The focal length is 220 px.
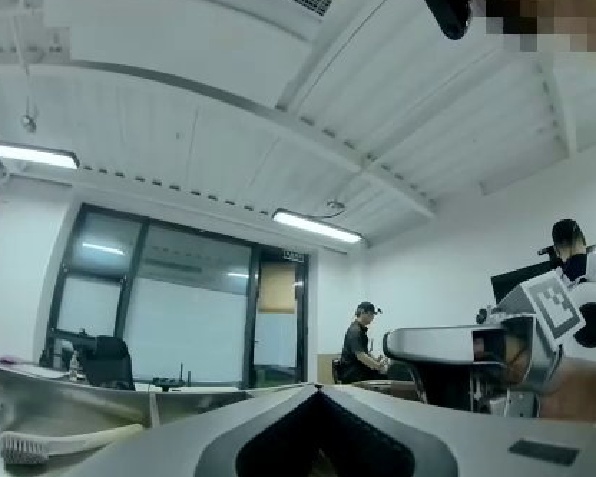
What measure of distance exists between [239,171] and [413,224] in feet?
8.102

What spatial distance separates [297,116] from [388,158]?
3.368 ft

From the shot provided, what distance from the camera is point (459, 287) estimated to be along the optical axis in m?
2.126

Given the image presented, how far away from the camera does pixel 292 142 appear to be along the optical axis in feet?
6.186

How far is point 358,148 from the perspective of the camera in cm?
212.4

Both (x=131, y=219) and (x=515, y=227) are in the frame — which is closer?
(x=515, y=227)

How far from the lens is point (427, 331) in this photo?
143mm

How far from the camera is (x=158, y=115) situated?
1713 millimetres

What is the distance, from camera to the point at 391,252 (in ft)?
10.510

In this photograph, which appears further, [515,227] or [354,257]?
[354,257]

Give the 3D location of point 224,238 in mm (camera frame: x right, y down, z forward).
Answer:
(-1084, -16, 3155)

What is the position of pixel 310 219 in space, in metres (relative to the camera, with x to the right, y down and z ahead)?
(0.130, -0.204, 2.355)

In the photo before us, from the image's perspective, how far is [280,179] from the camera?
8.356 ft

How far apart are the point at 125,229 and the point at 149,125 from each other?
143.4 centimetres

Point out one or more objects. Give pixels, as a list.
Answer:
- brush (59, 443)

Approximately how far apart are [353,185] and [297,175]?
673mm

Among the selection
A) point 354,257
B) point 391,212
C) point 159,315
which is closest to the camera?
point 159,315

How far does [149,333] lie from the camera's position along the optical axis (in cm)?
223.7
